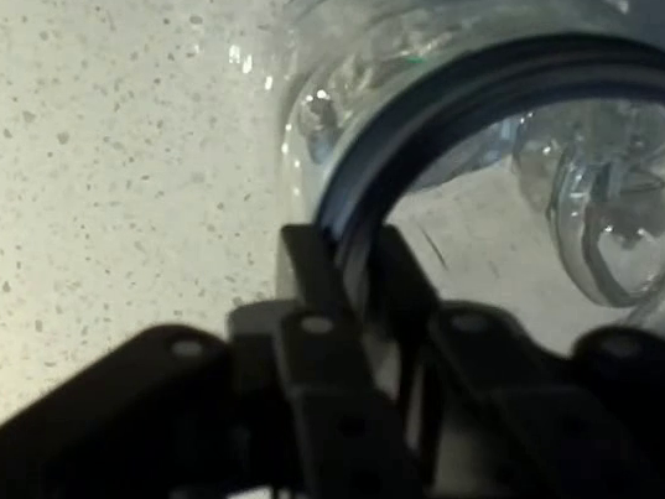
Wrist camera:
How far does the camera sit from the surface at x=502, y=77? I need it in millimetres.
163 mm
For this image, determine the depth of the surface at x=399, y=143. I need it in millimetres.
161 mm
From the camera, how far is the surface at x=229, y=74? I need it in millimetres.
316 mm
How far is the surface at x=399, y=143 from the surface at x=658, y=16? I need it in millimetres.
224 mm
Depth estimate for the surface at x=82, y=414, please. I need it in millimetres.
104 mm
